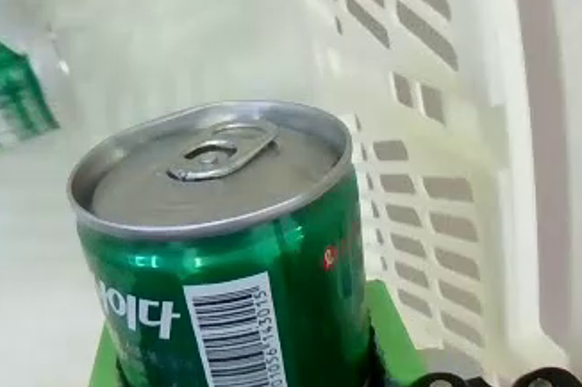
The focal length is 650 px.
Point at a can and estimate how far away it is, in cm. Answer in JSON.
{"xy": [218, 211], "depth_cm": 9.6}
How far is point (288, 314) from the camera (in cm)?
9.8
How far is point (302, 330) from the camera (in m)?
0.100
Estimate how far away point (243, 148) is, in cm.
11.3
